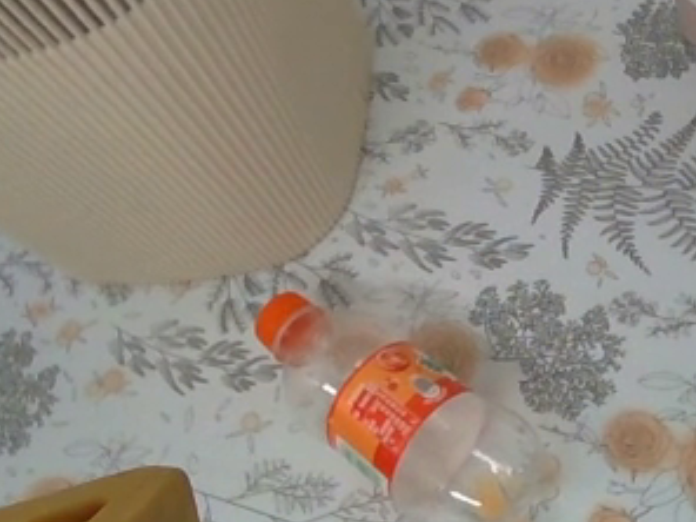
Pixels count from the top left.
The spot at pixel <469, 415> is how far from the camera in centimetres? Digits only. 38.9
I'm trying to tell which is farther from the camera, the spot at pixel <490, 255> or the bin at <50, 59>. spot at pixel <490, 255>
From the camera's point of view, is the spot at pixel <137, 459> or the spot at pixel <74, 123> farther away? spot at pixel <137, 459>
How much distance separates the camera from the spot at pixel <596, 59> in centimetres? Digits only. 51.8
Give me the range from the camera to the spot at pixel <168, 266>. Answer in centimetres. Digits only. 51.0
Judge whether the spot at pixel <628, 123> lies more than 20cm away from the camera. Write 1 for yes and 0 for no. 1
